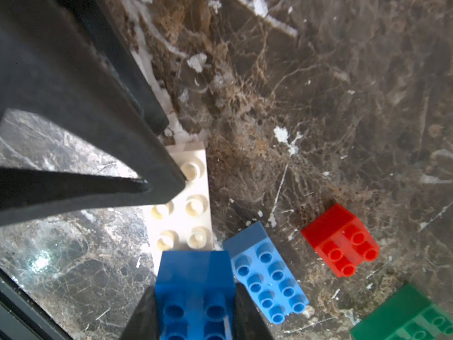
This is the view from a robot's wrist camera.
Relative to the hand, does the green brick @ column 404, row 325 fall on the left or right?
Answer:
right
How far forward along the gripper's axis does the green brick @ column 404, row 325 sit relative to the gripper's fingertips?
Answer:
36 mm
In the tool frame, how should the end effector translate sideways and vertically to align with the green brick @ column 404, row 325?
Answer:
161 mm to the right, 79 mm down
